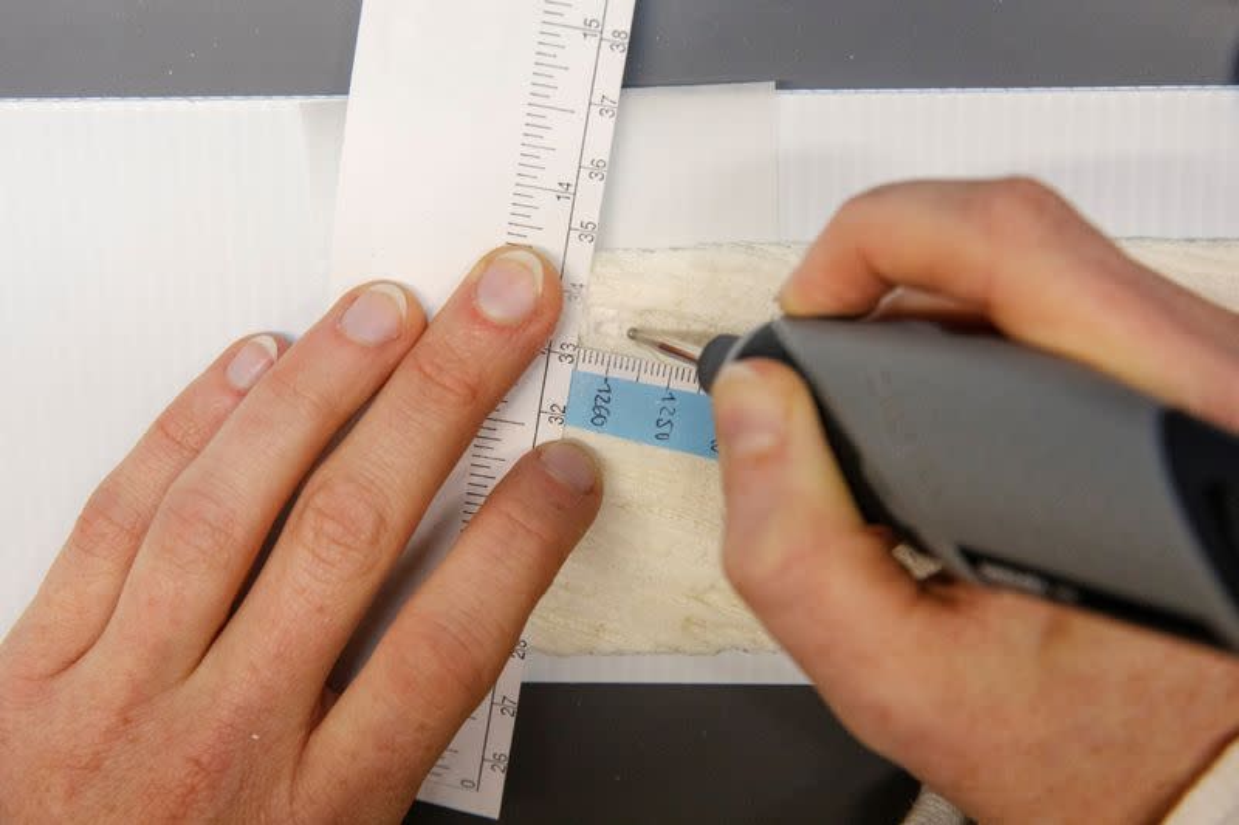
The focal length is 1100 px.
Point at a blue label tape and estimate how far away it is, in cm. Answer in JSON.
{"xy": [643, 414], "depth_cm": 17.8}
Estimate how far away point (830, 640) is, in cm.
12.7
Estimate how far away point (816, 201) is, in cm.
17.9
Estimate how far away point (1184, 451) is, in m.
0.10
